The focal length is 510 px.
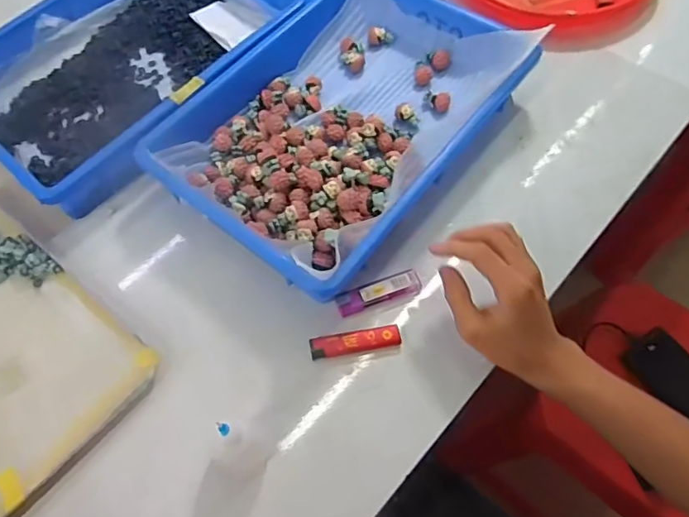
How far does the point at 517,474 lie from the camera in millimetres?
923

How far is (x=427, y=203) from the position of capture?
52.0 centimetres

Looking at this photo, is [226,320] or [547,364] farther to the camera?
[226,320]

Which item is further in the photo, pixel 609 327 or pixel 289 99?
pixel 609 327

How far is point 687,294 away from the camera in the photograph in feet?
4.721

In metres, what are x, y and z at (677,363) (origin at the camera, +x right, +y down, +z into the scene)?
(0.456, 0.144, 0.741)

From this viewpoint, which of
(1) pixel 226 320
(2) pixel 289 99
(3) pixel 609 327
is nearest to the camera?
(1) pixel 226 320

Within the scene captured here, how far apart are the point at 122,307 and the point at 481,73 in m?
0.454

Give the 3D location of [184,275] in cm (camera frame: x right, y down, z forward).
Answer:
(-15.5, 1.6, 48.4)

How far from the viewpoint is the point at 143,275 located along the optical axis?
18.92 inches

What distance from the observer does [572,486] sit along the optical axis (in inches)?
34.35

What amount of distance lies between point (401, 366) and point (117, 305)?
0.868 ft

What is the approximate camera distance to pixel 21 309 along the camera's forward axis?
460 millimetres

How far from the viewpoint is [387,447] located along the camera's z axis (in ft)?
1.381

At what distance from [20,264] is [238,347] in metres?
0.229

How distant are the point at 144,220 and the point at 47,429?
0.702 ft

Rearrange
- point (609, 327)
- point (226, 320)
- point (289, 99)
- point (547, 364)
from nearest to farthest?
point (547, 364) < point (226, 320) < point (289, 99) < point (609, 327)

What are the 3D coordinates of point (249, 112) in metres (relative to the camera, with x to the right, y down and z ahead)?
(-0.106, -0.162, 0.561)

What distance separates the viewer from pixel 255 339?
1.490 ft

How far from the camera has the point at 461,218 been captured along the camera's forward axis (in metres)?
0.523

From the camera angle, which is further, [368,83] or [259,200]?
[368,83]

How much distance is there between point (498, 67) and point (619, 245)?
899 millimetres

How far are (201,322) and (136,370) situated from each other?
0.070 metres
